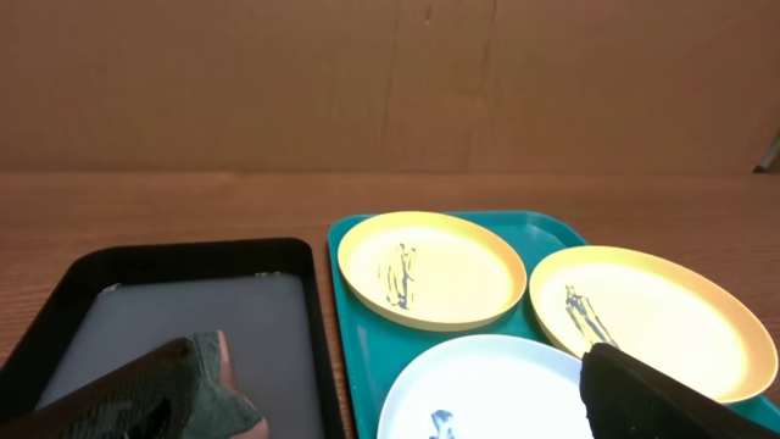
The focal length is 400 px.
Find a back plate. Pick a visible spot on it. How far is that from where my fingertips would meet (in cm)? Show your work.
Where the fingertips would meet: pixel (388, 360), depth ≈ 9.5 cm
Back plate: pixel (425, 268), depth ≈ 41.2 cm
Forward = object depth − fingertip depth = 41.2 − 9.5 = 31.7 cm
Right of the fingertips ≈ 3.6 cm
Down from the fingertips ≈ 1.6 cm
Straight-line distance = √(forward² + right² + down²) = √(31.7² + 3.6² + 1.6²) = 31.9 cm
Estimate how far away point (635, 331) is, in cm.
35.4
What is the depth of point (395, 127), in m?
0.617
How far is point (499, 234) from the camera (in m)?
0.494
